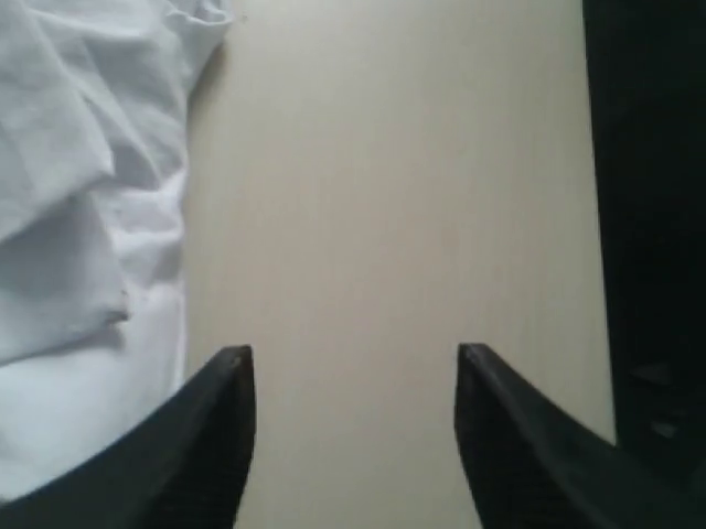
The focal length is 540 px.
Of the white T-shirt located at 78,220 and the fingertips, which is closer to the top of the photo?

the white T-shirt located at 78,220

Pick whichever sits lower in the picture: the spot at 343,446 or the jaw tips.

the spot at 343,446

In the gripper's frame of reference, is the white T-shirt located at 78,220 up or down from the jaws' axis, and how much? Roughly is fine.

up: 19mm

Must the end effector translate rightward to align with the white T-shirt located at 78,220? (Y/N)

N

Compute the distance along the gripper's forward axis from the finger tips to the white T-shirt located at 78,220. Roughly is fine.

56mm

